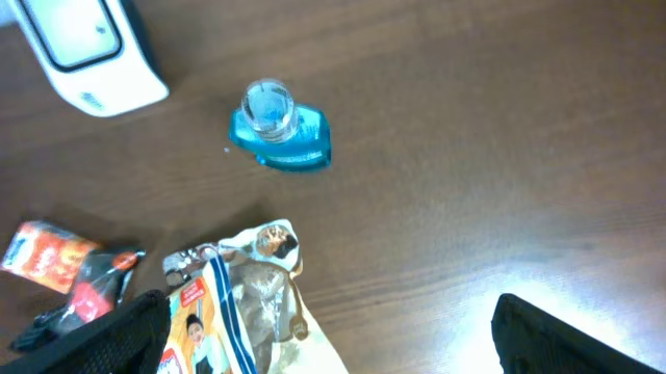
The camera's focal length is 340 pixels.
Operator: Say whether the arm needs to shift left or right to align with the packet located at (47, 250).
Robot: left
Operator: What's the approach-axis offset to the blue mouthwash bottle from the fingertips in mm? Roughly is fine. Leave out the unit.
Robot: 128
Operator: how far left-right is the blue mouthwash bottle relative to the hand
I need it in mm. Roughly is fine.
Robot: 32 left
